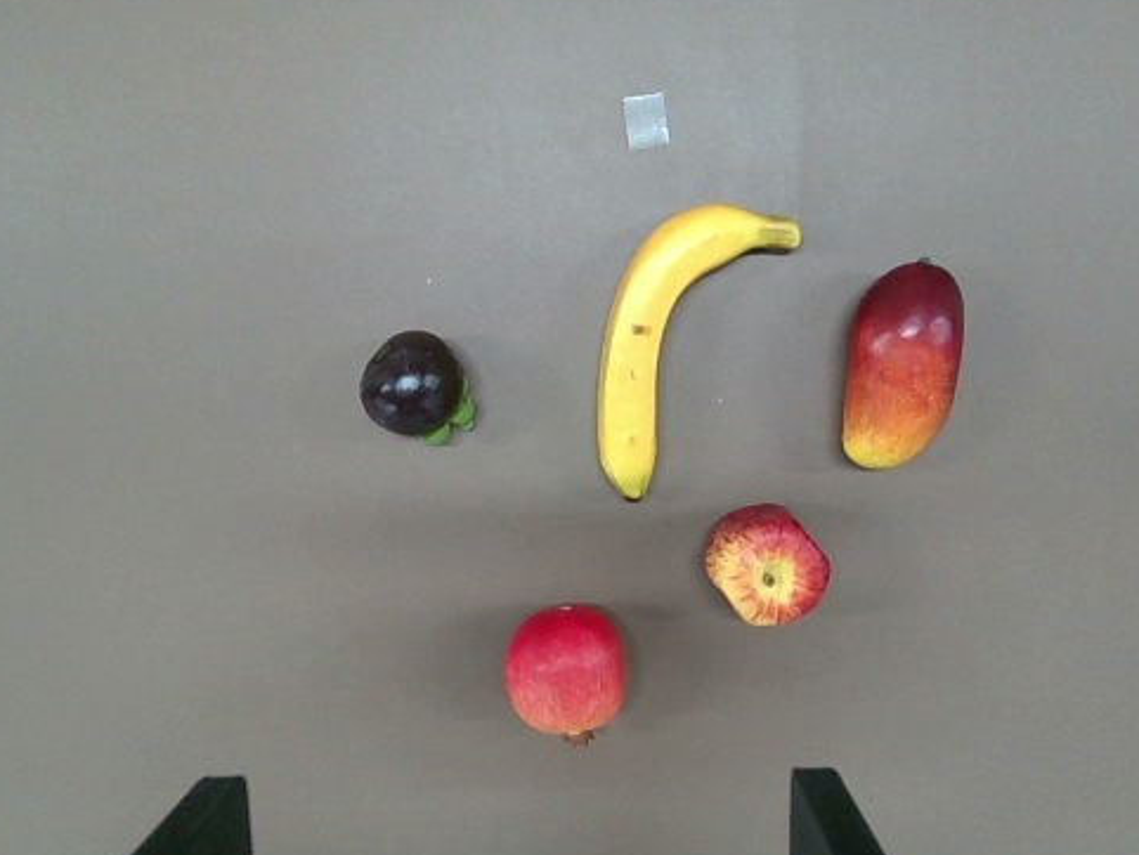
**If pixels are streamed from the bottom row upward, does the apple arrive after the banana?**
No

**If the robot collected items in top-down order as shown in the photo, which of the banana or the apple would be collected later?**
The apple

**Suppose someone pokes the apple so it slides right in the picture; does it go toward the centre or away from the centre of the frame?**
Away from the centre

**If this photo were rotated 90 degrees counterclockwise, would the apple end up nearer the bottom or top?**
Top

